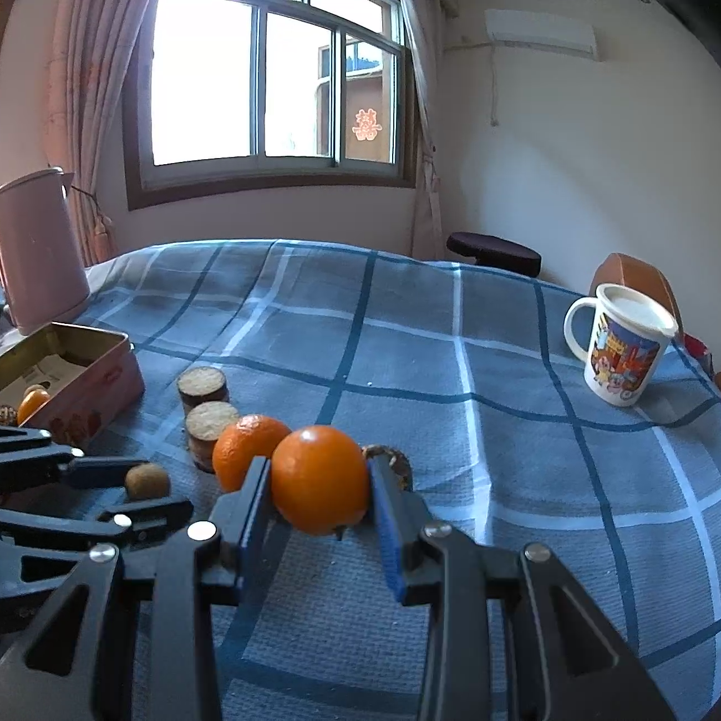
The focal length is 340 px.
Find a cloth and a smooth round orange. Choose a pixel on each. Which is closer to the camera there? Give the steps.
Cloth: pixel (448, 364), depth ≈ 28.8 cm
Smooth round orange: pixel (319, 469), depth ≈ 10.8 cm
Comparison: 10.8 < 28.8
Closer to the camera: smooth round orange
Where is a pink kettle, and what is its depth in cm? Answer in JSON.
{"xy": [42, 274], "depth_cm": 33.9}
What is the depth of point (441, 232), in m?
2.168
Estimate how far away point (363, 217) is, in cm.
185.0
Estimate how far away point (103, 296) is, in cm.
42.5
